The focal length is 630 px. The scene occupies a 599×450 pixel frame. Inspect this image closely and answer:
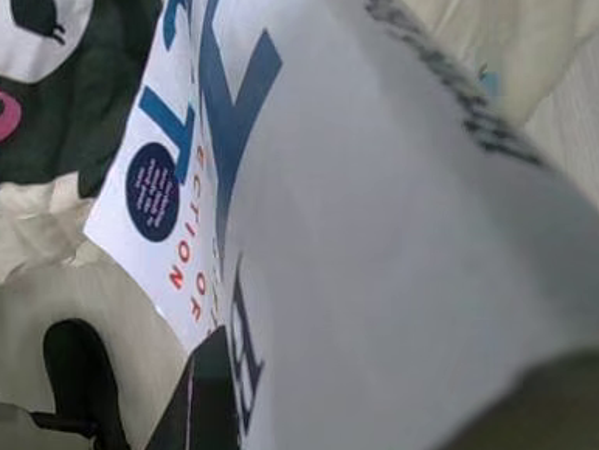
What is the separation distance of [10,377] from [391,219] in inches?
27.27

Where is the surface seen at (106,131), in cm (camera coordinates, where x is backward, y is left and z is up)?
(-27.7, 8.7, 4.2)

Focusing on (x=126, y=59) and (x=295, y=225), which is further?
(x=126, y=59)

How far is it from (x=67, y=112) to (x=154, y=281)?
12.4 centimetres

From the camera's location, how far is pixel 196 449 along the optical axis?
0.069 m

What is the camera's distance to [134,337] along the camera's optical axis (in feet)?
2.085

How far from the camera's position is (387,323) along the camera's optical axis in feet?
0.150

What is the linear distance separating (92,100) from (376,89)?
0.763 ft

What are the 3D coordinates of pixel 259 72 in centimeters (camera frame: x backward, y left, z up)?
(-7.3, 0.5, 1.7)

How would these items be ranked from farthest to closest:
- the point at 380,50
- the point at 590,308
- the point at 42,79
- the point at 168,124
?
the point at 42,79 > the point at 168,124 > the point at 380,50 > the point at 590,308

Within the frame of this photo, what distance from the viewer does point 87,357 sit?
2.088 ft

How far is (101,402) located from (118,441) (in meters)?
0.048

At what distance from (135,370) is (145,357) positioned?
0.017m

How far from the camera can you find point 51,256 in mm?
349

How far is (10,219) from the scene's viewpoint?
12.27 inches

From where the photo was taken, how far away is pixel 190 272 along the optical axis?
0.163 metres

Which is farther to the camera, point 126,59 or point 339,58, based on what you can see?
point 126,59

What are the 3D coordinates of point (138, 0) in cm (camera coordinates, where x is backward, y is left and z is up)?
(-23.7, 6.1, 8.5)

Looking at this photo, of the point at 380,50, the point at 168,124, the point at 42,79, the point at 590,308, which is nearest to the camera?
the point at 590,308

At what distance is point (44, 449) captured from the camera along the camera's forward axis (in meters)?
0.539

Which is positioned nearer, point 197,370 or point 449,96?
point 449,96

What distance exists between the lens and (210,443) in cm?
6.9

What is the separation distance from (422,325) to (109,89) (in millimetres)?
245
